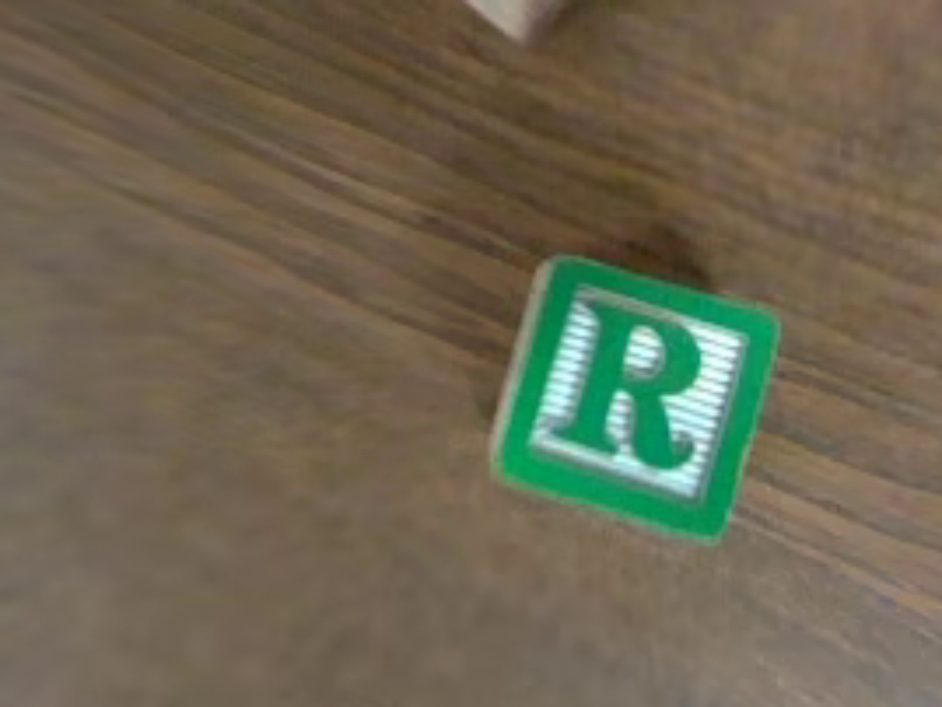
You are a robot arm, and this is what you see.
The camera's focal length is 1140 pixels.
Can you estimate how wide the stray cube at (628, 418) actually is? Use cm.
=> 3.2
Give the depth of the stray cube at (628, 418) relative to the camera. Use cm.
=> 14.7
